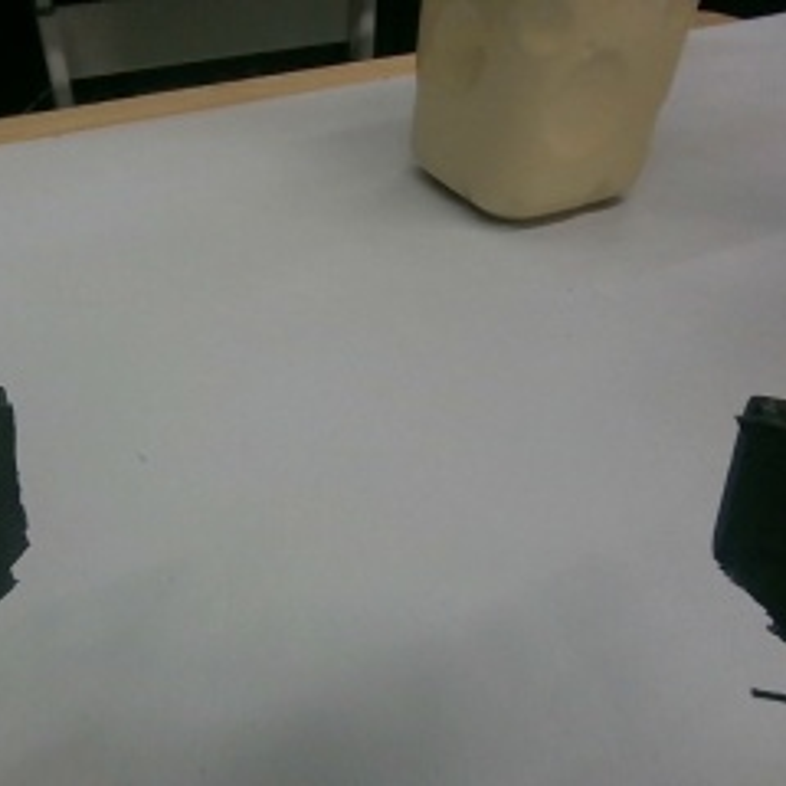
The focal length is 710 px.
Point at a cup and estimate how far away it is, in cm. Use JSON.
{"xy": [548, 106], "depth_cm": 25.9}
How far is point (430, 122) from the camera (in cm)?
30.7
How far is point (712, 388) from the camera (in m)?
0.221
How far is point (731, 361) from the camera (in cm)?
23.0
